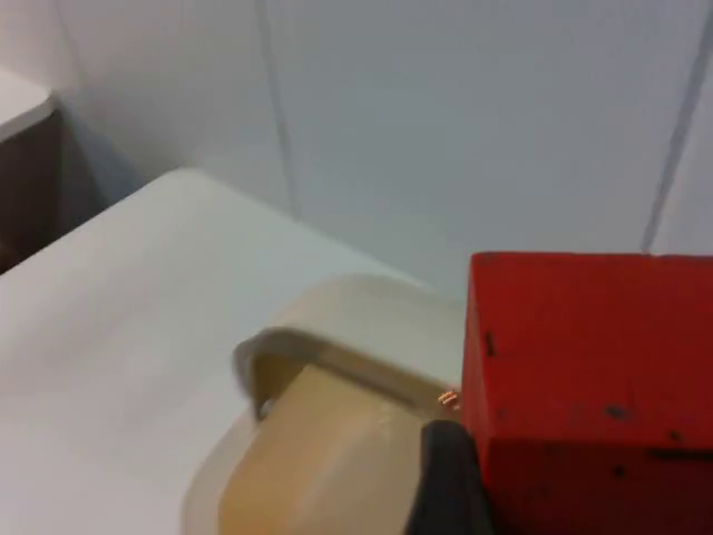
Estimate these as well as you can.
Prompt: which is nearer, the red block @ (591, 389) or the point at (88, 222)
Answer in JSON.
Response: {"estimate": "red block @ (591, 389)"}

Prompt: What is the distance between the camera and the point at (479, 300) in millimeters? Roughly is fine. Answer in JSON.
Response: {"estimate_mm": 125}

Prompt: how far away is the point at (42, 435) from the camera in this shot
Give it in millimeters. Roughly is fine. Answer in JSON.
Response: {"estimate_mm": 639}

Prompt: What distance separates the point at (133, 505) from the camera in millimeters? Roughly is fine. Answer in JSON.
Response: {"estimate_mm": 583}

Prompt: If I drew a straight line from the point at (133, 505) to the red block @ (591, 389), how long would it be in millimeters? Roughly is fine. Answer in JSON.
Response: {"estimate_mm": 556}

Prompt: How far back from the lens is the point at (333, 231) in millimeters? Roughly is fine. Answer in JSON.
Response: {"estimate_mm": 803}

Prompt: From where this photo was taken, how far away is the point at (583, 84) in millimeters? Roughly is fine. Answer in JSON.
Response: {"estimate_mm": 496}

Prompt: How far is the point at (88, 222) from the point at (550, 28) in millimeters? Roughly is fine. Answer in JSON.
Response: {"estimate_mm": 630}

